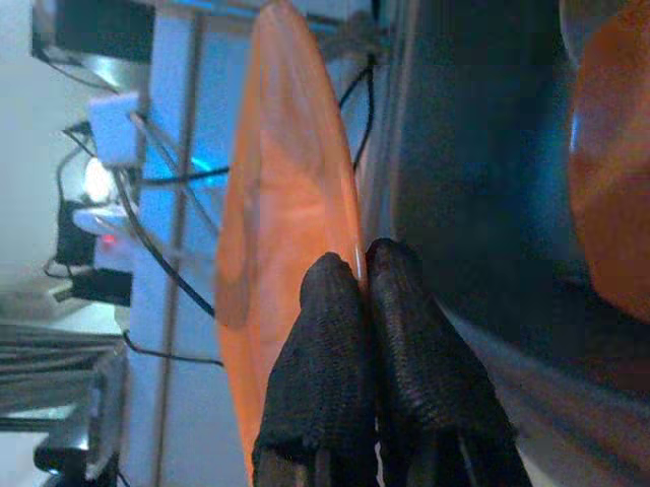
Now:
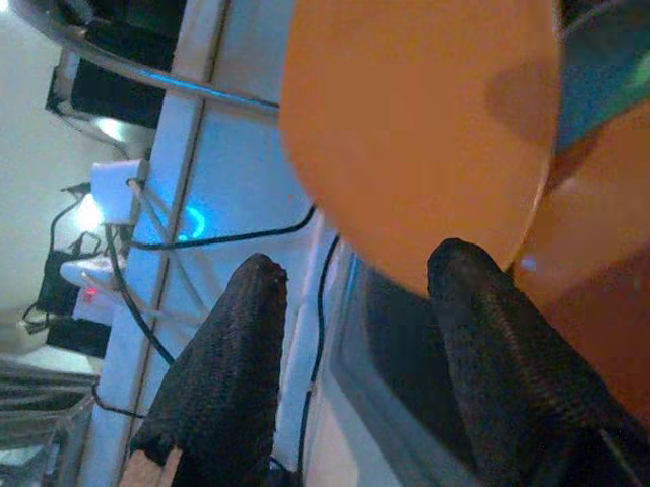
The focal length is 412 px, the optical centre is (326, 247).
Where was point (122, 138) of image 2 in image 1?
[114, 80]
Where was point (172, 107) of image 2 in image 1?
[165, 26]
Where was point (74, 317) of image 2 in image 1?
[95, 266]
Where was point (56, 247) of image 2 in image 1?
[66, 197]
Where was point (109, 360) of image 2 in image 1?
[135, 307]
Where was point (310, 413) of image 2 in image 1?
hidden
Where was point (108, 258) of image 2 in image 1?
[120, 206]
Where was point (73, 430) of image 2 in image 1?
[111, 373]
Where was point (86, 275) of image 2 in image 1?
[101, 222]
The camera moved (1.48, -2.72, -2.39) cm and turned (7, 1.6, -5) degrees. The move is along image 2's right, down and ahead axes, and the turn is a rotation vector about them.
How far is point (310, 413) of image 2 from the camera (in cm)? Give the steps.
Same point in image 1: hidden, so can't triangulate
Estimated depth ≈ 48.4 cm
